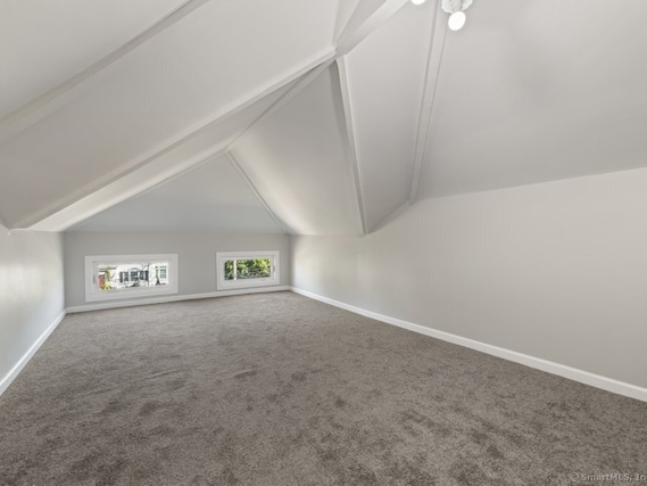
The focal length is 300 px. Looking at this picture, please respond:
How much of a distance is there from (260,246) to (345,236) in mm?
2254

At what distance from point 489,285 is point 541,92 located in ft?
5.50

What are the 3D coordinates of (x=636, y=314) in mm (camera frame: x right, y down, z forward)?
(2125, 487, 2021)

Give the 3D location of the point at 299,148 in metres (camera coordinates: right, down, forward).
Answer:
(-0.24, -0.96, 3.06)

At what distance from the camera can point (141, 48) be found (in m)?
1.26

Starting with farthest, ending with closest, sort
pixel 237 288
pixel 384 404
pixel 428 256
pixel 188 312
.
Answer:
pixel 237 288 > pixel 188 312 > pixel 428 256 > pixel 384 404

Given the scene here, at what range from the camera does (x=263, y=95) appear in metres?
1.90

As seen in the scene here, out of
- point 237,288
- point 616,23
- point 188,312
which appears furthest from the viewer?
point 237,288

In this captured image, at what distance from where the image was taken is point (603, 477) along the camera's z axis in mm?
1385

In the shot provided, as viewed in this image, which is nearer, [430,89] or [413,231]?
[430,89]

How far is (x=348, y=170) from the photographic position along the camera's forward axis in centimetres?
294

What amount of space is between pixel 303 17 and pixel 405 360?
2684 mm

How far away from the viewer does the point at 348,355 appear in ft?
9.41

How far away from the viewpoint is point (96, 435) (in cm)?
172

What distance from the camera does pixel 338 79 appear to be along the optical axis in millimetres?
2087

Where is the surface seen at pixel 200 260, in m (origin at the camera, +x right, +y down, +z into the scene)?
(-2.32, 0.32, 5.69)

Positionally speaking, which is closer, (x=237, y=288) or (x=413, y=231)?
(x=413, y=231)

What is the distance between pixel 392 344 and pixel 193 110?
2763 millimetres

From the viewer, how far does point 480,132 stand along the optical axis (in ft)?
7.77

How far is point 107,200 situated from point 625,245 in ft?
15.4

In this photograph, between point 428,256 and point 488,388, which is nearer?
point 488,388

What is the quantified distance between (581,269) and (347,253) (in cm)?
292

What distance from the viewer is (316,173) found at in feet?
11.0
